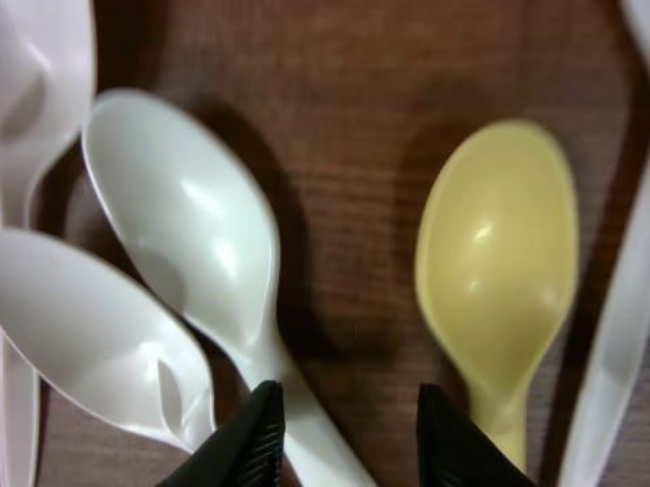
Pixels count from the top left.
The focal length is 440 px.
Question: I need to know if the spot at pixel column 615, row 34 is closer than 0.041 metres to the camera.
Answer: no

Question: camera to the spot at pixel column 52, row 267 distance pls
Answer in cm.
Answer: ~9.4 centimetres

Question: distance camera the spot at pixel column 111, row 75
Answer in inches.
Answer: ~3.8 inches

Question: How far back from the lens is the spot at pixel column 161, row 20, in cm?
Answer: ~9.3 centimetres

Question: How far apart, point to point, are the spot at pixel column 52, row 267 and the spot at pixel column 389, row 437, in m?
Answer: ~0.089 metres

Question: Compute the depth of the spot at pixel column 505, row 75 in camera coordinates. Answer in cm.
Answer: ~8.8 centimetres

